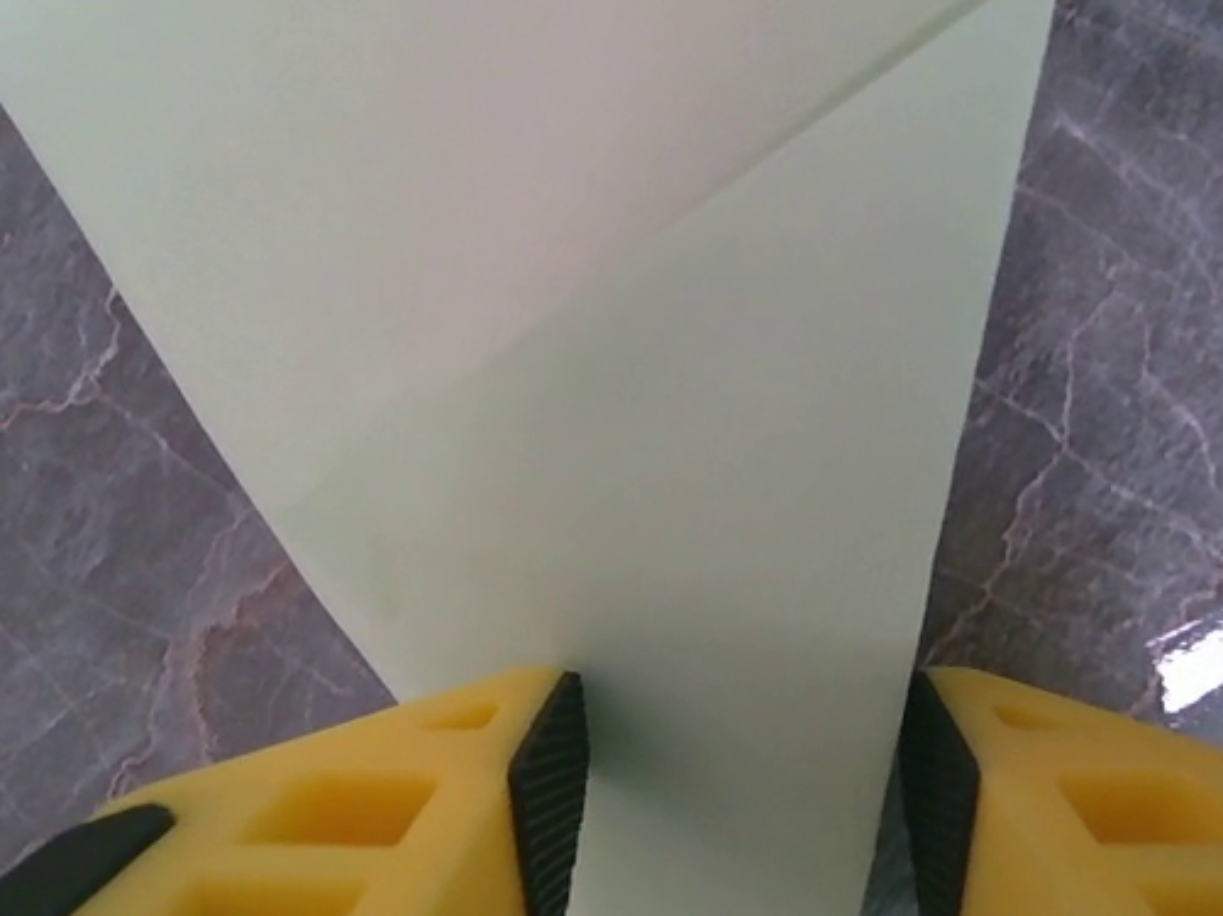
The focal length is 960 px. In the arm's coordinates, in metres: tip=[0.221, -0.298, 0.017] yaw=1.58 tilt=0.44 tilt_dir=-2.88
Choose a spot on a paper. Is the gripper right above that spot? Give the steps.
Paper: at (533, 140)
Spot straight below the gripper: (748, 695)
Gap right in the picture ≈ -0.020 m
Gap up in the picture ≈ 0.057 m
Picture right, in the arm's axes = (cos(yaw), sin(yaw)) = (cos(1.58), sin(1.58)) = (-0.009, 1.000)
Picture up, in the arm's axes = (-sin(yaw), cos(yaw)) = (-1.000, -0.009)
Move = gap right × picture right + gap up × picture up = -0.020 × (-0.009, 1.000) + 0.057 × (-1.000, -0.009) = (-0.057, -0.021) m
New position = tip + move = (0.221, -0.298) + (-0.057, -0.021) = (0.164, -0.319) m
Distance to move = √((-0.057)² + (-0.021)²) = 0.061 m
Lined up (within 0.02 m)? 0.061 ≥ 0.02, so no
